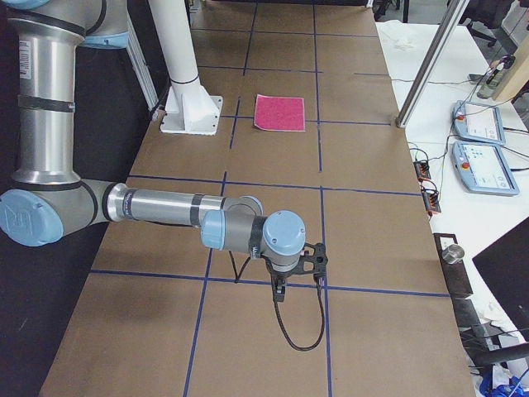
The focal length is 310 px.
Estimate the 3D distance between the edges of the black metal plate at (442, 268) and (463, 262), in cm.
9.6
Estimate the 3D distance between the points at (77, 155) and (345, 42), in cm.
174.8
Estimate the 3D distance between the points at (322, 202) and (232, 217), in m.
0.688
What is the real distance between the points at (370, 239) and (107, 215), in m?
0.858
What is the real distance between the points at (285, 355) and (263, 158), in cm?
76.5
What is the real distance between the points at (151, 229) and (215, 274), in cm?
30.4
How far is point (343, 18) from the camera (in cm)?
205.4
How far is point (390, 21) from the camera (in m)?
2.192
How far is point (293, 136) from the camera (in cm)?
139.9
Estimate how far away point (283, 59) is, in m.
1.770
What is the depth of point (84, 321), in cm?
94.7
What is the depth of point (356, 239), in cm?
110.8
